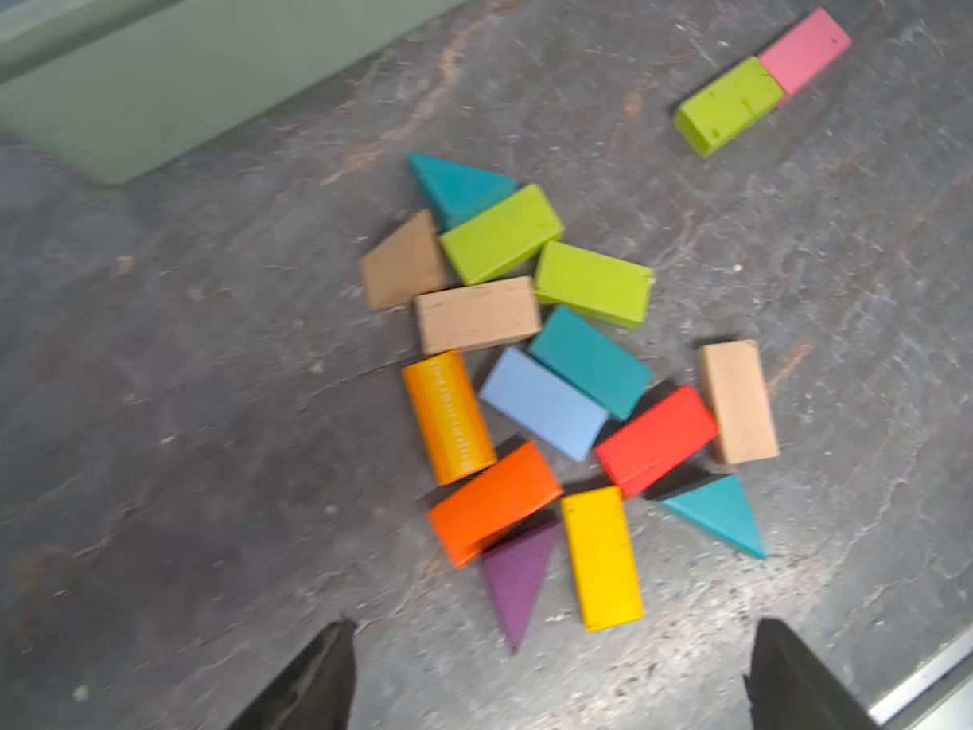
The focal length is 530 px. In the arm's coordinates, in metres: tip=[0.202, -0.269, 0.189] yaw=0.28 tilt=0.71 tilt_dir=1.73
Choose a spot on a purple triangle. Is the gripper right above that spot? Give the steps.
Purple triangle: pixel (519, 581)
Spot straight below the gripper: (516, 562)
Error right in the image: about 0.001 m
Error up in the image: about -0.008 m
Image right, in the arm's axes = (cos(yaw), sin(yaw)) = (cos(0.28), sin(0.28)) = (0.961, 0.276)
Image up, in the arm's axes = (-sin(yaw), cos(yaw)) = (-0.276, 0.961)
Move = error right * image right + error up * image up = 0.001 * (0.961, 0.276) + (-0.008) * (-0.276, 0.961) = (0.003, -0.007) m
Target = tip + move = (0.202, -0.269) + (0.003, -0.007) = (0.205, -0.276) m
Distance to move = sqrt(0.003^2 + (-0.007)^2) = 0.008 m
Lined up (within 0.02 m)? 0.008 < 0.02, so yes
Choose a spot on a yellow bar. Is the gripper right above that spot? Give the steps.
Yellow bar: pixel (601, 559)
Spot straight below the gripper: (516, 562)
Error right in the image: about 0.041 m
Error up in the image: about -0.001 m
Image right, in the arm's axes = (cos(yaw), sin(yaw)) = (cos(0.28), sin(0.28)) = (0.961, 0.276)
Image up, in the arm's axes = (-sin(yaw), cos(yaw)) = (-0.276, 0.961)
Move = error right * image right + error up * image up = 0.041 * (0.961, 0.276) + (-0.001) * (-0.276, 0.961) = (0.040, 0.010) m
Target = tip + move = (0.202, -0.269) + (0.040, 0.010) = (0.242, -0.259) m
Distance to move = sqrt(0.040^2 + 0.010^2) = 0.041 m
Lined up (within 0.02 m)? 0.041 >= 0.02, so no
